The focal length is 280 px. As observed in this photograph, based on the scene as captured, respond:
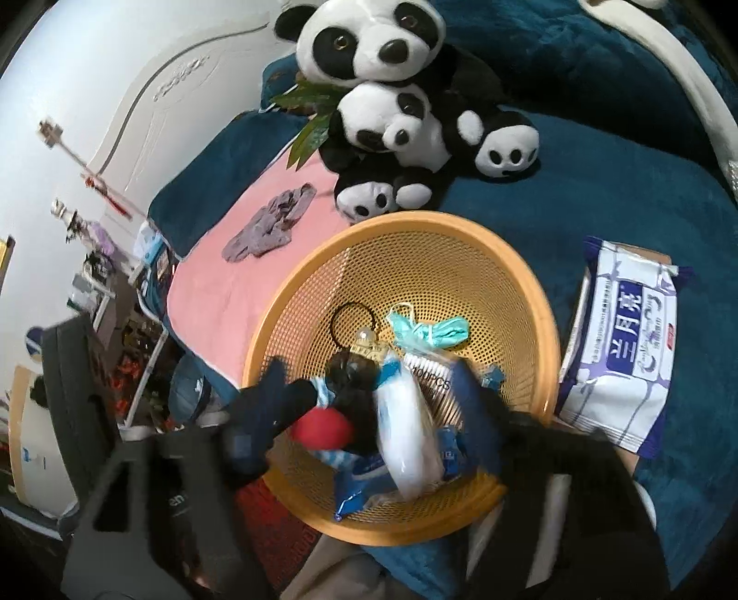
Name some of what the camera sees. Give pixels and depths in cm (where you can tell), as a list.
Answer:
- grey cloth (272, 226): 52.5 cm
- orange mesh basket (502, 267)
- purple-white wipes pack (627, 342)
- white gauze pack (405, 438)

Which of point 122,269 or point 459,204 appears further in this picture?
point 122,269

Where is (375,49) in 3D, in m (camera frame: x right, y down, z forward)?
(0.012, -0.265, 0.224)

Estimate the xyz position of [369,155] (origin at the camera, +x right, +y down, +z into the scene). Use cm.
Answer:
(0.7, -18.1, 34.1)

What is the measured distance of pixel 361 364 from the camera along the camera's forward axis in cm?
22.6

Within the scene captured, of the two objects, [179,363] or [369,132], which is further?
[179,363]

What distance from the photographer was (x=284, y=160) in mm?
744

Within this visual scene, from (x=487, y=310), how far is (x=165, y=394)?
127.6 cm

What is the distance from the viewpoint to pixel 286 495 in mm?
175

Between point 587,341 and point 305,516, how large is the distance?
22.1 centimetres

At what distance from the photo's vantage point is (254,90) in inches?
35.22

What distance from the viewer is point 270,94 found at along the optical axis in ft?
2.68

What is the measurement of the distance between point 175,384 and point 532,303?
112.1cm

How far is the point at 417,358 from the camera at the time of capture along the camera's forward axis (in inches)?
9.56

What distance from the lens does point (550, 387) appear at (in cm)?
12.5

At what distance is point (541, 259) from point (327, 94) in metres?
0.35

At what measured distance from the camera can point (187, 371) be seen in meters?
0.88

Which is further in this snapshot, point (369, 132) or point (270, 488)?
point (369, 132)
